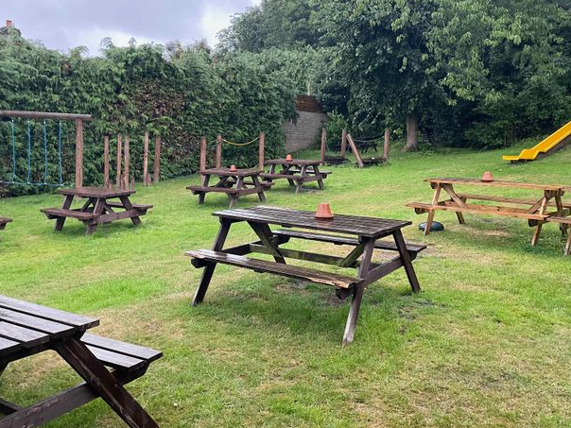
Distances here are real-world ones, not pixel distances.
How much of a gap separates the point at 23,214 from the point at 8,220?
7.13ft

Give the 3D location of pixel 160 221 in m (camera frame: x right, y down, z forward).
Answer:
(-1.90, 0.11, 8.41)

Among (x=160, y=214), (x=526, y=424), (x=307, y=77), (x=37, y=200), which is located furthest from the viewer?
(x=307, y=77)

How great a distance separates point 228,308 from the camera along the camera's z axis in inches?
166

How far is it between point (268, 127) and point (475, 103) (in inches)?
275

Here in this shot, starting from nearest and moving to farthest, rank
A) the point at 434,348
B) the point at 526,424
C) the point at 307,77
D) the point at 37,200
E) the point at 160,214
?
1. the point at 526,424
2. the point at 434,348
3. the point at 160,214
4. the point at 37,200
5. the point at 307,77

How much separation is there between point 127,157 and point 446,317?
30.8 ft

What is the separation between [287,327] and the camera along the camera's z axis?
377 centimetres

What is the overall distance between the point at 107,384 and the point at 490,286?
3.32m

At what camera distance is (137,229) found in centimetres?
784

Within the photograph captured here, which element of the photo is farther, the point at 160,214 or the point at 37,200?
the point at 37,200

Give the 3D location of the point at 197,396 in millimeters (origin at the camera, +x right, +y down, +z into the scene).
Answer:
(-452, 936, 2862)

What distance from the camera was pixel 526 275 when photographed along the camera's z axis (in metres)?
4.87

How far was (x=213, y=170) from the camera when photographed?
34.1 feet

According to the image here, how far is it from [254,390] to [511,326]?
1857mm

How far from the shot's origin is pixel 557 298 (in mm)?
4237

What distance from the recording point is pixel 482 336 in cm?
349

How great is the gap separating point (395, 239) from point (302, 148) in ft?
52.7

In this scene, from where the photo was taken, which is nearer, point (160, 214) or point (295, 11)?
point (160, 214)

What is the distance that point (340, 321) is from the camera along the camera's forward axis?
3802 millimetres

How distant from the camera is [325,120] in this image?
68.0ft

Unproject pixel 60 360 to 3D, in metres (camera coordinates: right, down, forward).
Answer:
(-1.35, 0.88, 3.38)

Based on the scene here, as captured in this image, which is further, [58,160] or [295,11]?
[295,11]
